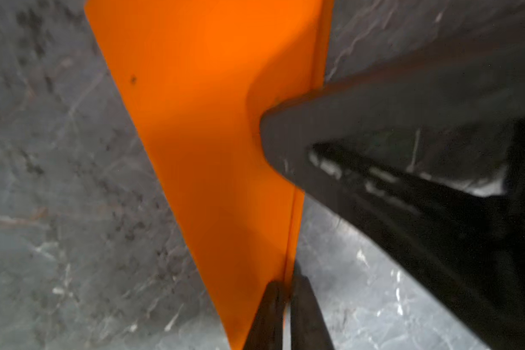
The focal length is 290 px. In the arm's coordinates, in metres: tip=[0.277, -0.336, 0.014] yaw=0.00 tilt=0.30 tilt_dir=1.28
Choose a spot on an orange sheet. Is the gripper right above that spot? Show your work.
Orange sheet: pixel (209, 6)
Where the gripper would land: (284, 296)
Offset right in the image ≈ -0.020 m
Offset up in the image ≈ 0.085 m
Image right, in the arm's axes = (cos(yaw), sin(yaw)) = (cos(0.00), sin(0.00)) = (1.000, 0.000)
Image up, in the arm's axes = (-sin(yaw), cos(yaw)) = (0.000, 1.000)
Move = offset right * image right + offset up * image up = -0.020 * (1.000, 0.000) + 0.085 * (0.000, 1.000) = (-0.020, 0.085) m
New position = tip + move = (0.277, -0.336) + (-0.020, 0.085) = (0.257, -0.251) m
Length of the move = sqrt((-0.020)^2 + 0.085^2) = 0.087 m
Lined up (within 0.02 m)? 0.087 >= 0.02, so no
